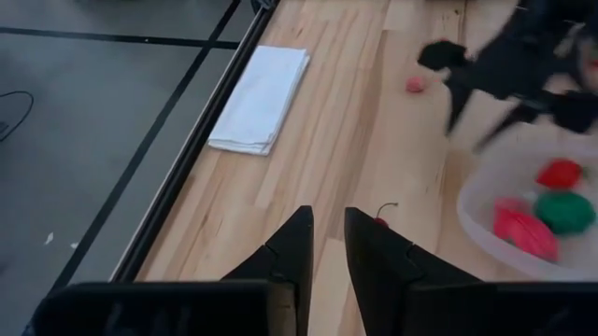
Question: Can you see whether pixel [224, 269] or pixel [486, 15] is farther from the camera? Reply in plain English.
Answer: Of pixel [224, 269] and pixel [486, 15], the one farther from the camera is pixel [486, 15].

Question: Give me the direct distance from pixel [486, 15] to pixel [195, 105]. Reply in plain English.
Answer: Between pixel [486, 15] and pixel [195, 105], the distance is 169.3 cm.

Question: camera to pixel [236, 135] distance pls
Reply in plain English.
Answer: Along the camera's viewing axis, pixel [236, 135] is 51.0 cm out.

Question: Is distance camera to pixel [327, 84] smaller than 100 cm? (Y/N)
Answer: Y

Question: Which one's further back, pixel [195, 105] or pixel [134, 49]? Reply in plain English.
Answer: Of the pair pixel [195, 105] and pixel [134, 49], the one farther out is pixel [134, 49].

